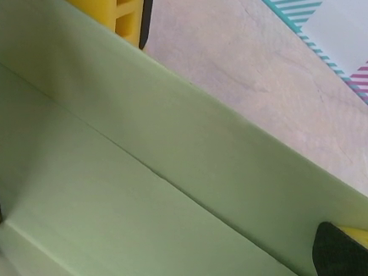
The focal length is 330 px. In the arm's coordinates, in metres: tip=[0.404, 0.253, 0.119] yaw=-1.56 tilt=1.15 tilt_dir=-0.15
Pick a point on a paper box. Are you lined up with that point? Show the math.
Paper box: pixel (137, 195)
Going straight down, the gripper lands at: (154, 246)
Offset right in the picture ≈ -0.006 m
Offset up in the picture ≈ 0.013 m
Picture right, in the arm's axes = (cos(yaw), sin(yaw)) = (cos(-1.56), sin(-1.56)) = (0.011, -1.000)
Picture up, in the arm's axes = (-sin(yaw), cos(yaw)) = (1.000, 0.011)
Move = offset right × picture right + offset up × picture up = -0.006 × (0.011, -1.000) + 0.013 × (1.000, 0.011) = (0.013, 0.006) m
Goal = tip + move = (0.404, 0.253) + (0.013, 0.006) = (0.417, 0.259) m
Length of the move = √(0.013² + 0.006²) = 0.014 m
Lined up (within 0.02 m)? 0.014 < 0.02, so yes
